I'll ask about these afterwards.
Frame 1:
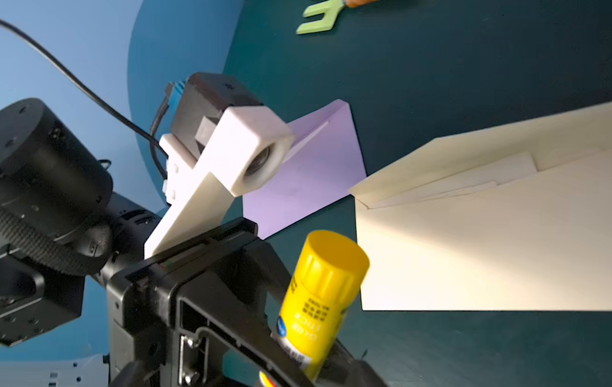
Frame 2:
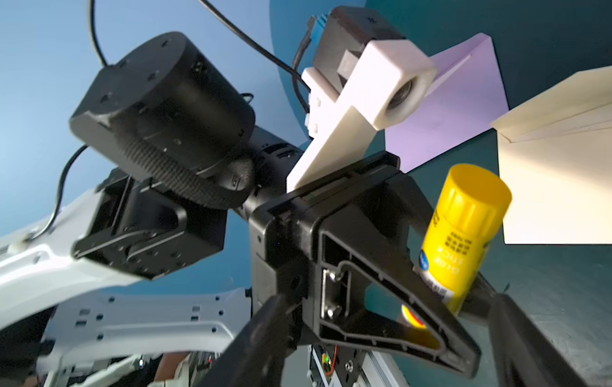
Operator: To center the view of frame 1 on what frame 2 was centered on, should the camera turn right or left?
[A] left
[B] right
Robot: A
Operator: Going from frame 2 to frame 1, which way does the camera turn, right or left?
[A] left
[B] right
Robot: B
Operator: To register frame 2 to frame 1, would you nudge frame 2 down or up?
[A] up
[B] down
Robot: B
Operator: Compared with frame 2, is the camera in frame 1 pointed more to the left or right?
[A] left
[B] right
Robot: B
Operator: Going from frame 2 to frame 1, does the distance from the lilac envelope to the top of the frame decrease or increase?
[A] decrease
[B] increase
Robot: B
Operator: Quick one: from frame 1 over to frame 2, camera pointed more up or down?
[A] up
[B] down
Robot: B
